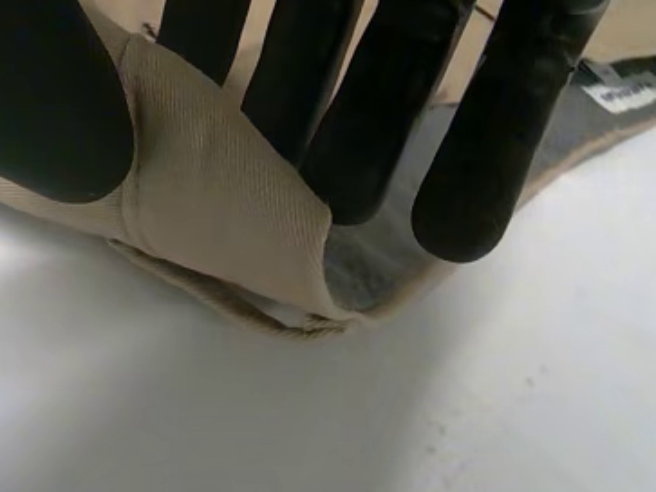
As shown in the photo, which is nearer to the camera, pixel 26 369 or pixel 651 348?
pixel 26 369

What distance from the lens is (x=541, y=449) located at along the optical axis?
0.24m

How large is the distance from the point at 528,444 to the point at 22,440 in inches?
6.24

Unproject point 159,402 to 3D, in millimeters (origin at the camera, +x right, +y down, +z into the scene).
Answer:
(-49, 46, 205)

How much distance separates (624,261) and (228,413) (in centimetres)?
18.4

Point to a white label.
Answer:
(618, 93)

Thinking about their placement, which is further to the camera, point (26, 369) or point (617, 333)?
point (617, 333)

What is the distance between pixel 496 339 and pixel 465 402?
3.1cm

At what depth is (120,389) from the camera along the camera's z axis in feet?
0.67

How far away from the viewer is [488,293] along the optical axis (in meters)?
0.27

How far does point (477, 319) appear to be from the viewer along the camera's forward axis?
0.26 meters

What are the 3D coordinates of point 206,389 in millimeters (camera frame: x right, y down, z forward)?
(-37, 43, 212)

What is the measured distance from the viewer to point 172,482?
0.20 metres

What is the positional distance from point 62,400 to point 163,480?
37mm

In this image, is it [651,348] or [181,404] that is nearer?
[181,404]

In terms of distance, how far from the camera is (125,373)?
8.12 inches

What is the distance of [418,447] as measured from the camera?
22.7 centimetres

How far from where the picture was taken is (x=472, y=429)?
237 mm
